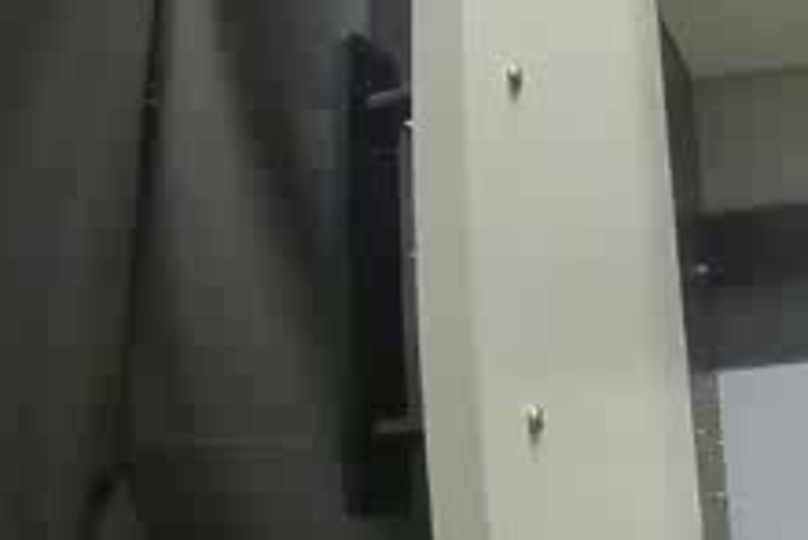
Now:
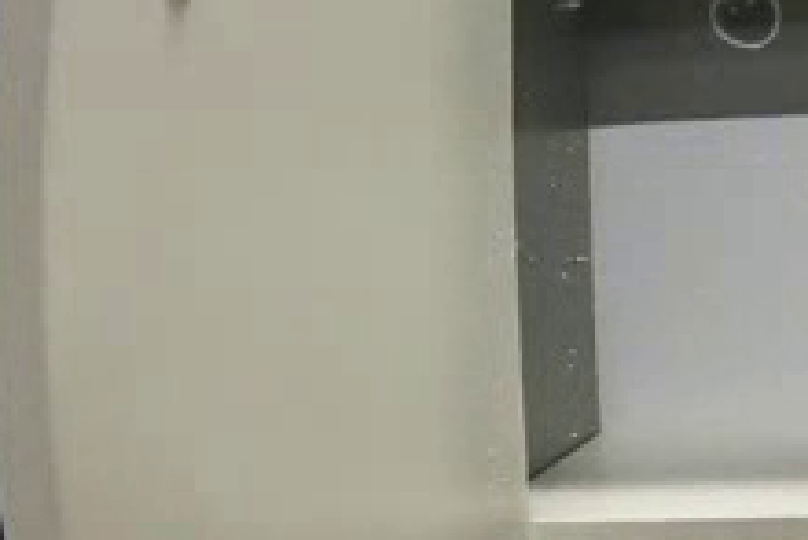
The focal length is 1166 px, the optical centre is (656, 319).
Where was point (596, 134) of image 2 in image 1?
[725, 380]
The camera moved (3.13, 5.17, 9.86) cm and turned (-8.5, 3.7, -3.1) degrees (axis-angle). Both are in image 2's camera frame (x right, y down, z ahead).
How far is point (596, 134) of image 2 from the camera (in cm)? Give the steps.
In image 1: (725, 380)
Lens distortion: too large to triangulate
Estimated depth ≈ 65.3 cm
